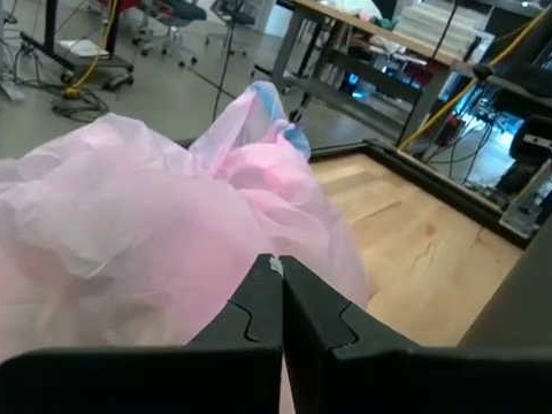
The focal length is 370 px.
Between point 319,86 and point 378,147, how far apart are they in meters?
2.056

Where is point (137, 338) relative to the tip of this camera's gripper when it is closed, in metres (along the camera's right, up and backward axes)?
(-0.052, -0.028, -0.022)

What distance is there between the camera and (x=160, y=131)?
217.6 cm

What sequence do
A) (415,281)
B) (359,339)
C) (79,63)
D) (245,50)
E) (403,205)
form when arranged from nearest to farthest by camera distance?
1. (359,339)
2. (415,281)
3. (403,205)
4. (79,63)
5. (245,50)

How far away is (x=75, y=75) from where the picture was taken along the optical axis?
7.623 feet

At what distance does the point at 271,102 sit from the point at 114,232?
8.28 inches

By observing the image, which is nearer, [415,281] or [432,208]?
[415,281]

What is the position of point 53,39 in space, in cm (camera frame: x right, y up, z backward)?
(-144.1, 108.5, -230.0)

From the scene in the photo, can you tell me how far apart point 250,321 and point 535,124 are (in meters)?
0.613

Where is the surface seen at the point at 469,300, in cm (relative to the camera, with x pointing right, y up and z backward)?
(20.5, -10.0, -40.9)

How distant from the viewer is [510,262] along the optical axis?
0.521 m

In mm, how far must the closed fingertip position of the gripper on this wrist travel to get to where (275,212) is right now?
90

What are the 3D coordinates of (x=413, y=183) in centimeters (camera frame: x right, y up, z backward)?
(23.0, 4.0, -64.7)

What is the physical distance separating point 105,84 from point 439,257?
2527 millimetres

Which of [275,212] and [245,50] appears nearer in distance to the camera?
[275,212]

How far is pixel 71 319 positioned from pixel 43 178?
0.190ft

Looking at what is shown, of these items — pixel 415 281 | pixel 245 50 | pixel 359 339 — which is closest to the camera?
pixel 359 339

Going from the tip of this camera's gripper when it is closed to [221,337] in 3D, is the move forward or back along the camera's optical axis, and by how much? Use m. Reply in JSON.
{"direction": "back", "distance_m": 0.050}

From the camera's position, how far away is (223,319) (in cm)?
6.7

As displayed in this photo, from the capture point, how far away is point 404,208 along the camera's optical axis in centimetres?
54.6

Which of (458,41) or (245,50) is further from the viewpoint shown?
(245,50)

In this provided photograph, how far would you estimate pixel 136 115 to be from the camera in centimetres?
224.2

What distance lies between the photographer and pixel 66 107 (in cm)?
205.1

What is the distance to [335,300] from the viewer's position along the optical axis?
7.7cm

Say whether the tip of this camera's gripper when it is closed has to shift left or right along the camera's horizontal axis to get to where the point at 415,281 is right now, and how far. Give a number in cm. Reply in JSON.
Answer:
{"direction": "right", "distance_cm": 14.4}

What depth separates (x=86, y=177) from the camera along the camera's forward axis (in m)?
0.145

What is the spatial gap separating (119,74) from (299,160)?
9.176ft
